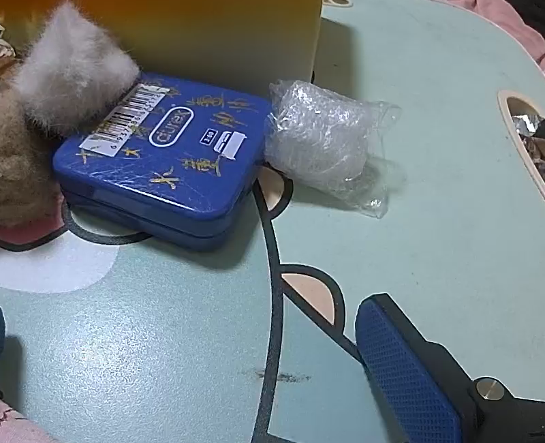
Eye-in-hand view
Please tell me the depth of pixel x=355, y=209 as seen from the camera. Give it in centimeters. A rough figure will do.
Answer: Pixel x=355, y=209 sits about 15 cm away.
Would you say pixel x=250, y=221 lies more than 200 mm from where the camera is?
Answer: No.
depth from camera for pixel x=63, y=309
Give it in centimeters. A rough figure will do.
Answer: I'd say 11 cm.
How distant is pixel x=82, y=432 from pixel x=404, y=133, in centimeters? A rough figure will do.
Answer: Somewhere around 17 cm.
